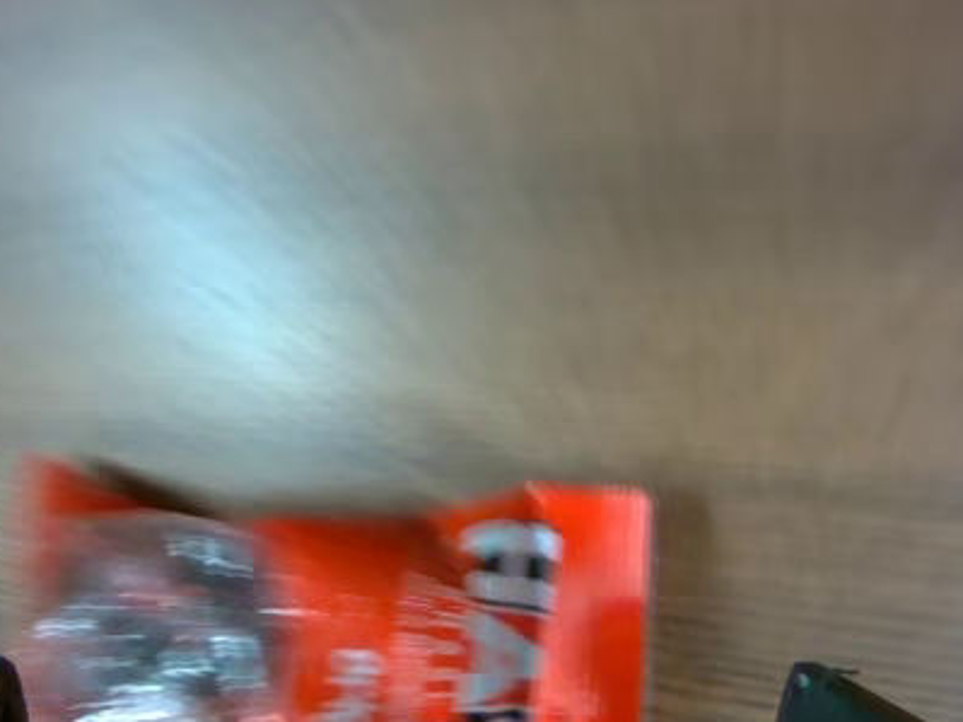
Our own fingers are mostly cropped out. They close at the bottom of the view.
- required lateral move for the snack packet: Left.
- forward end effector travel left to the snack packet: 2.4 inches.
